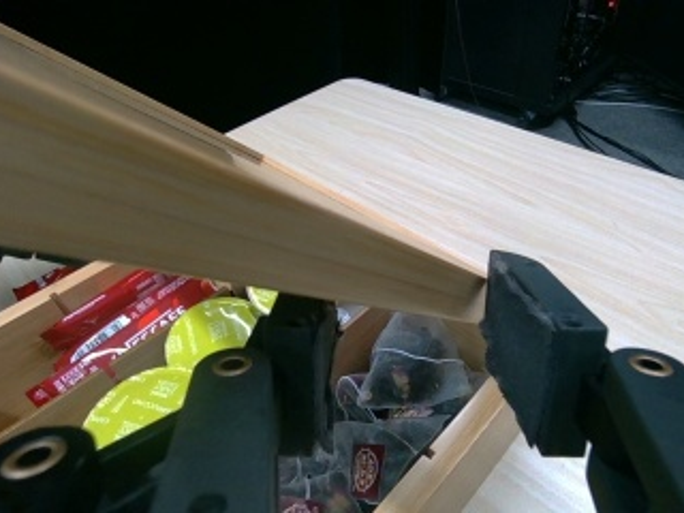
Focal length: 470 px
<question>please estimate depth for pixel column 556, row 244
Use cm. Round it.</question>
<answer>~36 centimetres</answer>
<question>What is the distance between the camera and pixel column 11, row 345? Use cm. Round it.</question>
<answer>~26 centimetres</answer>
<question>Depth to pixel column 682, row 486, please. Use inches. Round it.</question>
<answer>~2 inches</answer>
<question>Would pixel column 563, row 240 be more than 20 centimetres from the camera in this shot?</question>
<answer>Yes</answer>
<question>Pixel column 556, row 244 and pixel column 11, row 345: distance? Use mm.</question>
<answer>~366 millimetres</answer>
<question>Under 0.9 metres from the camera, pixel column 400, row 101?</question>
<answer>Yes</answer>
